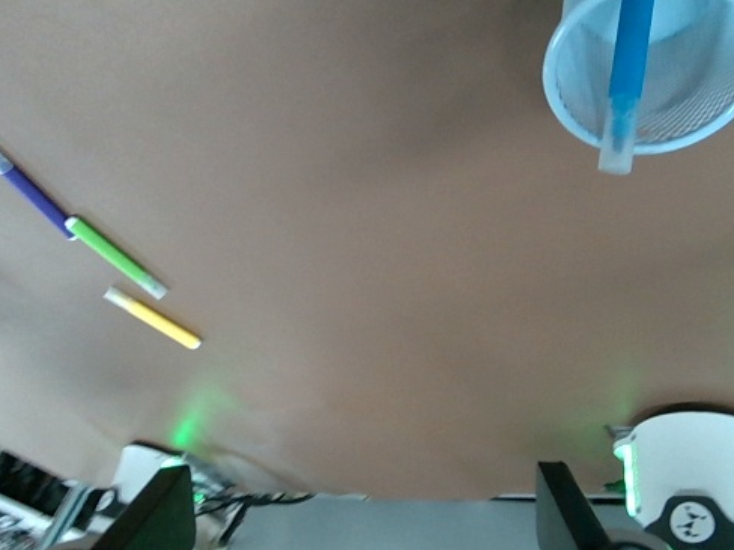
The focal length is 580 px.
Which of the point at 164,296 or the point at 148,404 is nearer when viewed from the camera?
the point at 164,296

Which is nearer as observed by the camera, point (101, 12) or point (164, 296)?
point (101, 12)

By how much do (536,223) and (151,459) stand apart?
3.309 feet

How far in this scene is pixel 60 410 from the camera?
1212mm

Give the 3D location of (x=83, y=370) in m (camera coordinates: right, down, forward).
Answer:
(-0.470, 0.159, 0.999)

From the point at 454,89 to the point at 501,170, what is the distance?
75 mm

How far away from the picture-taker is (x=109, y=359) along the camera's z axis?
93.2cm

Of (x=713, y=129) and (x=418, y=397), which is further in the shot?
(x=418, y=397)

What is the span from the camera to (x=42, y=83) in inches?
19.57

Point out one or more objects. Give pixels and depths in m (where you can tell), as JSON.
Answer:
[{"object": "blue cup", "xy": [658, 42]}, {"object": "blue marker", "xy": [629, 57], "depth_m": 0.263}]

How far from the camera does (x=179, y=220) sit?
1.938 feet

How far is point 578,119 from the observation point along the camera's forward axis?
0.275m

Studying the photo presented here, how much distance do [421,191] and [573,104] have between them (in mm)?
200

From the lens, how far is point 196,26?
0.408m

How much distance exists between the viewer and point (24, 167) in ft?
1.962

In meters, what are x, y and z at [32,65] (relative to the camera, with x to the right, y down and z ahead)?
(-0.272, -0.171, 0.484)

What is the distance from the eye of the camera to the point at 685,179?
38.7 centimetres

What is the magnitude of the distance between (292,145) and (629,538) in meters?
0.400
